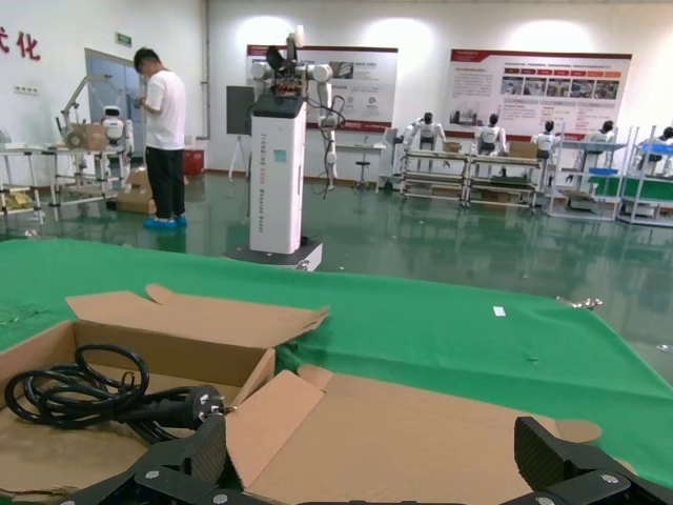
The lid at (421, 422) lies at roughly 0.4m from the camera.
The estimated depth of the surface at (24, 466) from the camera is 0.3m.
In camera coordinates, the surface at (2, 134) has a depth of 4.1m.
